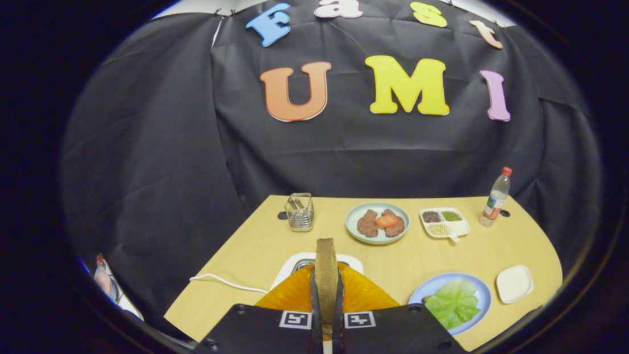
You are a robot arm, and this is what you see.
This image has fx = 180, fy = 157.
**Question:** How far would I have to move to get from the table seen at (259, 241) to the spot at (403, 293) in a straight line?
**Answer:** ~16.8 inches

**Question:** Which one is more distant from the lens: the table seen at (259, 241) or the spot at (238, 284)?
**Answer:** the table seen at (259, 241)

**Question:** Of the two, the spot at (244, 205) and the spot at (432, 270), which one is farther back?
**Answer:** the spot at (244, 205)

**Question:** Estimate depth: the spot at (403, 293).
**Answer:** ~11.0 inches

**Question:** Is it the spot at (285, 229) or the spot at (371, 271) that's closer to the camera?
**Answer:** the spot at (371, 271)

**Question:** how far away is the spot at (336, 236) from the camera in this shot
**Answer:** ~20.4 inches

